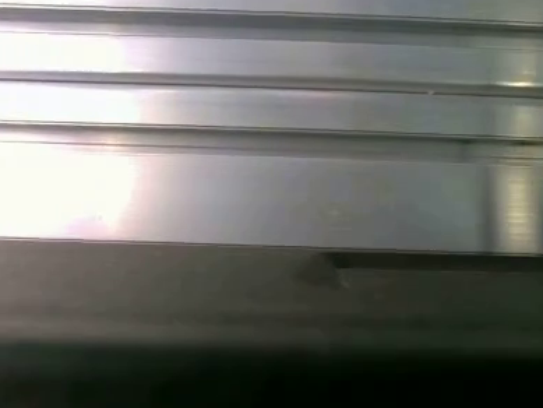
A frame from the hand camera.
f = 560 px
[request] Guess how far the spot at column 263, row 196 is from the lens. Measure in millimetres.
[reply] 203 millimetres
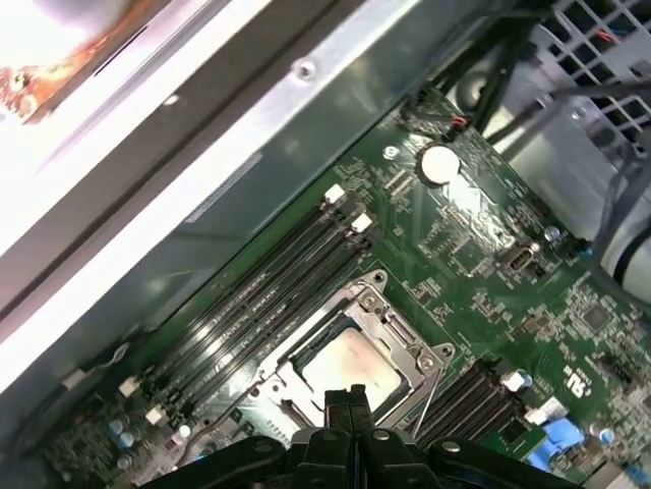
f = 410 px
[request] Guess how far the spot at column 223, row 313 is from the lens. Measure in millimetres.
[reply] 223 millimetres
